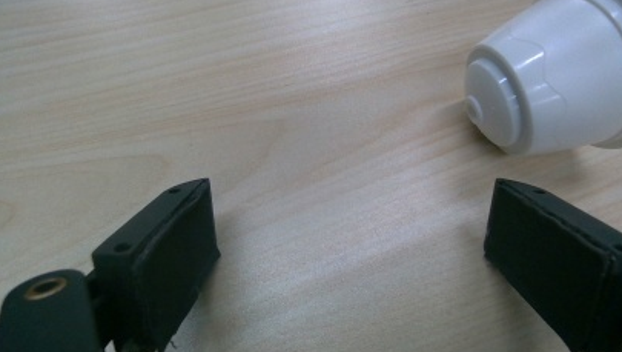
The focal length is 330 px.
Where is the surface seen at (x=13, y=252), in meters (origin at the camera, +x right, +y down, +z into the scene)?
(-0.101, 0.026, 0.114)

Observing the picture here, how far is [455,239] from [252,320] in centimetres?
7.2

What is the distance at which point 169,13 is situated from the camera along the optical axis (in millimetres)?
163

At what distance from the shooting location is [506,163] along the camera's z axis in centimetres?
12.5

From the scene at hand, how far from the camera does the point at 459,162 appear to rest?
125mm

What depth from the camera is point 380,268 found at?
11.0 cm

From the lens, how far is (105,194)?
12.2 cm

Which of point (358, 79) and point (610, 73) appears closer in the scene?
point (610, 73)

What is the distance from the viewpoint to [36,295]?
58 mm

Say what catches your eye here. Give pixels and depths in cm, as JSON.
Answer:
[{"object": "white capsule", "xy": [558, 76], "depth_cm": 8.9}]

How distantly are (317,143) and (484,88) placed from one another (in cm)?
6.1

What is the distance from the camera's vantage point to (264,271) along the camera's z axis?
110 mm

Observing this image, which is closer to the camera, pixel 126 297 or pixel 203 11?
pixel 126 297

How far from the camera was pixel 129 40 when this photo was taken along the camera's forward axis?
0.15 meters

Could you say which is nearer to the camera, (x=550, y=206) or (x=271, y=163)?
(x=550, y=206)

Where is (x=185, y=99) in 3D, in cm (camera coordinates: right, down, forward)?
(-5.2, -3.2, 13.9)

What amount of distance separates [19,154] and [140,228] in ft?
0.33
